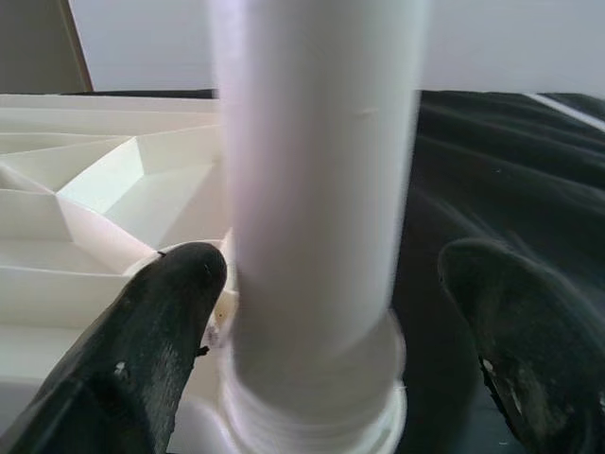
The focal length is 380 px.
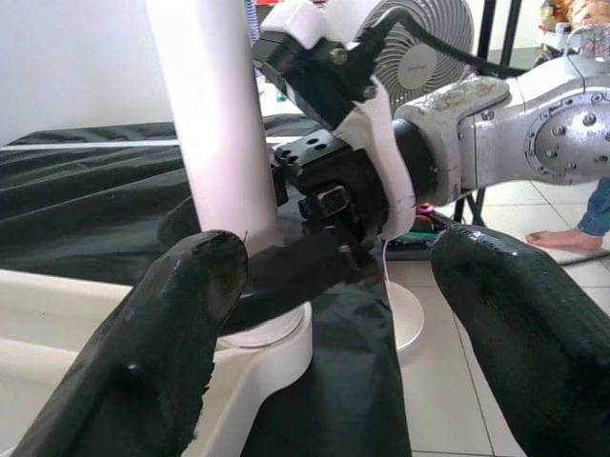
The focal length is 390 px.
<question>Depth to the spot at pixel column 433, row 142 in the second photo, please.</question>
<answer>0.186 m</answer>
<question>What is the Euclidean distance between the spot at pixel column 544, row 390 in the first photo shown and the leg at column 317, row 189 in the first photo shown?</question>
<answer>0.052 m</answer>
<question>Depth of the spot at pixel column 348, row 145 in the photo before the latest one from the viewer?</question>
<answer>0.066 m</answer>
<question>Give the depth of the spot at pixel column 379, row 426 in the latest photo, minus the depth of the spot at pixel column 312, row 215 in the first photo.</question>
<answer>0.121 m</answer>
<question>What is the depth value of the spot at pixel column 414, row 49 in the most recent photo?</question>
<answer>0.571 m</answer>
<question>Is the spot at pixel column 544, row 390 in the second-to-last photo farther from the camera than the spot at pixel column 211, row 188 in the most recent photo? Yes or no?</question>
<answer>no</answer>
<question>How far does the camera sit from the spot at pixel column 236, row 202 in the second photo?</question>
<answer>0.163 m</answer>
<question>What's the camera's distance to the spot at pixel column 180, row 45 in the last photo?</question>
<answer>0.136 m</answer>
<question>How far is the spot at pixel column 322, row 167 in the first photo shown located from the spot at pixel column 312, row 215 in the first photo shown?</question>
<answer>0.010 m</answer>
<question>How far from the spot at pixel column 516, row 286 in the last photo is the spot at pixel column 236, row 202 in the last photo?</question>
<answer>0.118 m</answer>
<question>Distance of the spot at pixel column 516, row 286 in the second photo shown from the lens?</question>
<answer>0.068 m</answer>
